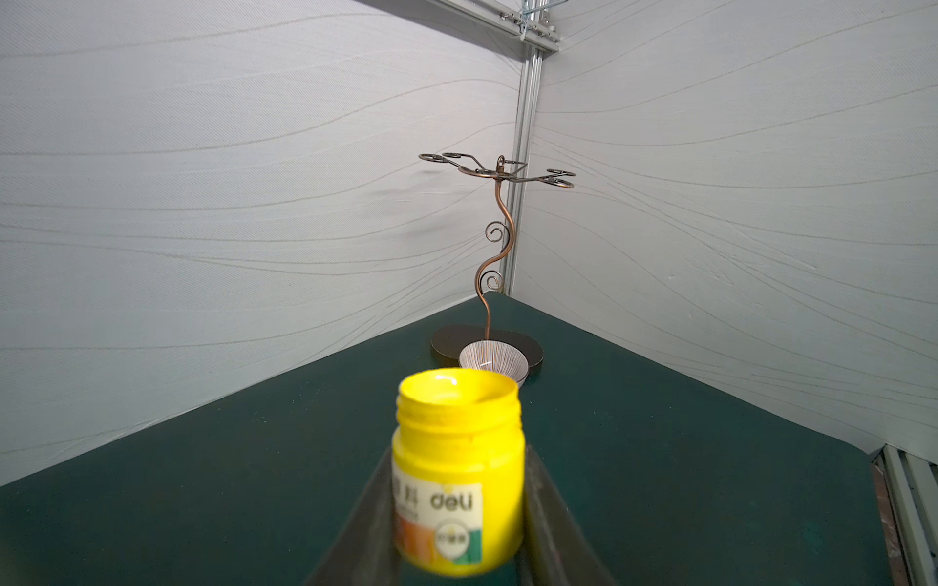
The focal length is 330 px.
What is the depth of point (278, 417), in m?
0.467
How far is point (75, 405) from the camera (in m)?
0.388
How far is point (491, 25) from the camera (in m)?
0.634
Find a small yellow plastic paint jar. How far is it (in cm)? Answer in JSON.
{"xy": [457, 442], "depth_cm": 6.9}
